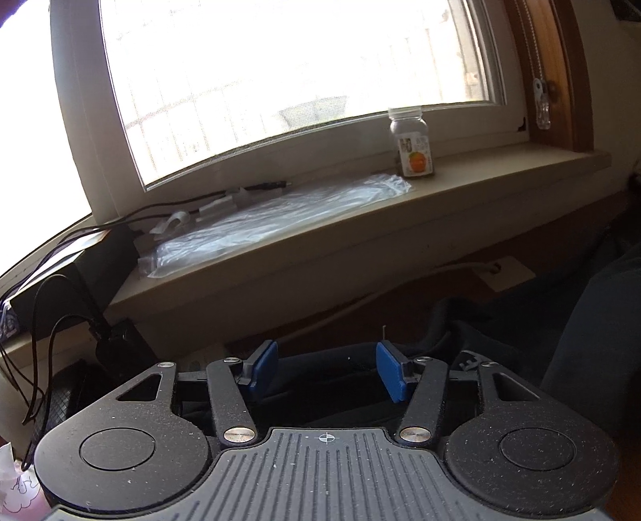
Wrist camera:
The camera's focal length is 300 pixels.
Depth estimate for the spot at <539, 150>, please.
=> 0.37 m
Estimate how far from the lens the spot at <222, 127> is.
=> 0.33 m
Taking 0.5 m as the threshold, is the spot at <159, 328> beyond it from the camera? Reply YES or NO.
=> NO
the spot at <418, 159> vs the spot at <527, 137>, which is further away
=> the spot at <527, 137>
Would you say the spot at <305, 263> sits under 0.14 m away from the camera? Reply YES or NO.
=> NO
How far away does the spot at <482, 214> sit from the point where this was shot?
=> 0.35 m
